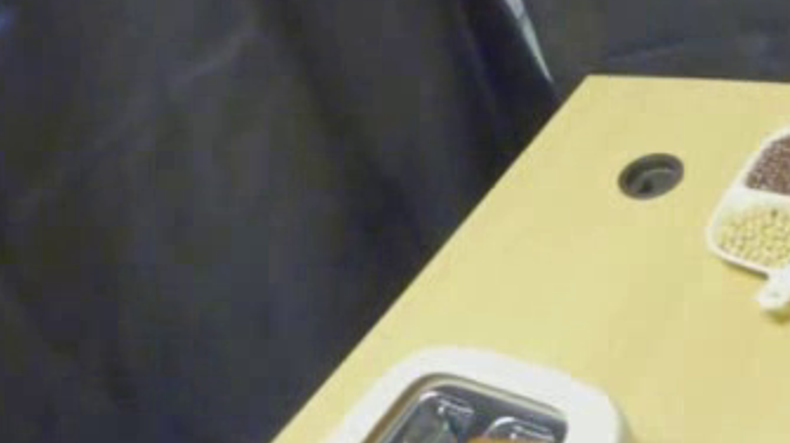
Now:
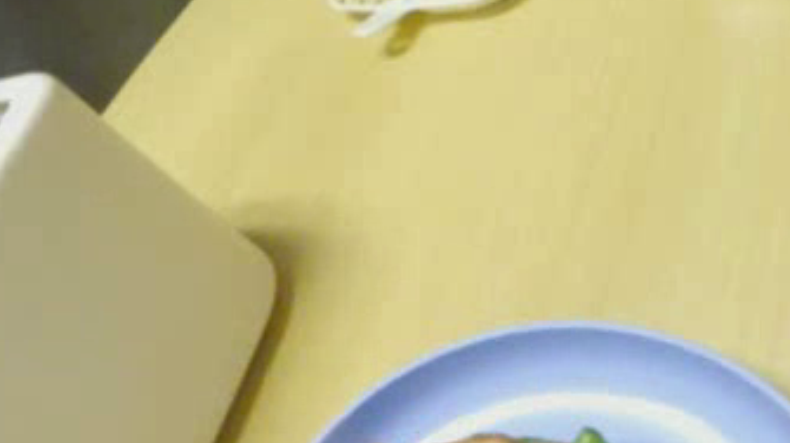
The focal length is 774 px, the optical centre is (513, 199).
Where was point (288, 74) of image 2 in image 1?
[664, 309]
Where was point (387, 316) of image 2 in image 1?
out of view
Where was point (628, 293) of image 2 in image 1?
out of view
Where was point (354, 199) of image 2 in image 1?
out of view
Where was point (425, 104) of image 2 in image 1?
out of view
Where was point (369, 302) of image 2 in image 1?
out of view
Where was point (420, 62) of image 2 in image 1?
out of view
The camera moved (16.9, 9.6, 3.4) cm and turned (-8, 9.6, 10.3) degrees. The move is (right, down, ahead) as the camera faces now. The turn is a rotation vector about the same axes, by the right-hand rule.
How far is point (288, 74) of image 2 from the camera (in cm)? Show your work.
In image 1: (664, 309)
Lens distortion: too large to triangulate
Depth by eye ≈ 48.8 cm
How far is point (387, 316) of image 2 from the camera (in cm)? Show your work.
In image 1: out of view, so can't triangulate
Depth by eye ≈ 32.3 cm
